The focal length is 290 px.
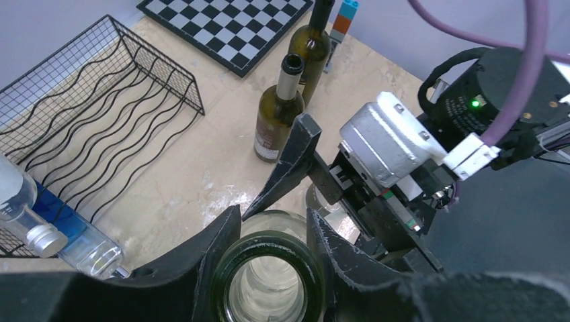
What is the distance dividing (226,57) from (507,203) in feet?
2.46

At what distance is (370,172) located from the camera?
0.514 feet

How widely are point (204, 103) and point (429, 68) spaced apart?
1.920ft

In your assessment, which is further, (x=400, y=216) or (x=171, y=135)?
(x=171, y=135)

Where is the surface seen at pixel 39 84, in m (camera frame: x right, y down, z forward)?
(-0.516, -0.163, 0.590)

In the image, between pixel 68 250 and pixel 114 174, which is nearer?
pixel 68 250

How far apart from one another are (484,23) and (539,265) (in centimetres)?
54.7

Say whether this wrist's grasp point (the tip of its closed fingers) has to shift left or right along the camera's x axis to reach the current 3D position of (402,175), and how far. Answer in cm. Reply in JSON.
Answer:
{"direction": "right", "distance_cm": 6.7}

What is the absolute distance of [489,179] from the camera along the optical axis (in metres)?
0.69

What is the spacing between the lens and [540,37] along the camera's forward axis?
11.5 cm

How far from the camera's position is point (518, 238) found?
0.65m

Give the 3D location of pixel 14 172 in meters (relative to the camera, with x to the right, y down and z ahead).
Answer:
(-0.386, 0.012, 0.401)

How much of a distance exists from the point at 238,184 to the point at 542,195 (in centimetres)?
73.5

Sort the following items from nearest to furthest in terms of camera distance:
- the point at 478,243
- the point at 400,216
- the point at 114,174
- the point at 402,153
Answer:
the point at 402,153, the point at 400,216, the point at 114,174, the point at 478,243

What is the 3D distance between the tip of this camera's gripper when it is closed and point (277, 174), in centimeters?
9.9

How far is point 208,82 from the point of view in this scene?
2.186 feet

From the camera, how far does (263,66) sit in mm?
706

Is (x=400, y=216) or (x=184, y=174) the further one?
(x=184, y=174)

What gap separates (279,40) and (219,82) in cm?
19.9

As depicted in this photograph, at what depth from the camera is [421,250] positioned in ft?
0.61

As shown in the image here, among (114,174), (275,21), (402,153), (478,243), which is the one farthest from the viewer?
(275,21)

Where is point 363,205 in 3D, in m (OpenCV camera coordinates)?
(0.060, 0.034, 0.232)

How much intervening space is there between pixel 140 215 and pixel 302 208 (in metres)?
0.32

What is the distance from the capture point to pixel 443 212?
2.110 ft

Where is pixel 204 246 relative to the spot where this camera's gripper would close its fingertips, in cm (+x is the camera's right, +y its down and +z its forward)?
(-1.8, 0.1, -5.9)

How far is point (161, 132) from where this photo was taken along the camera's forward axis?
1.990ft

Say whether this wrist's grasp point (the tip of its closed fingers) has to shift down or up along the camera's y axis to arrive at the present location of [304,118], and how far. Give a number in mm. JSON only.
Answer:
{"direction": "up", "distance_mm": 58}
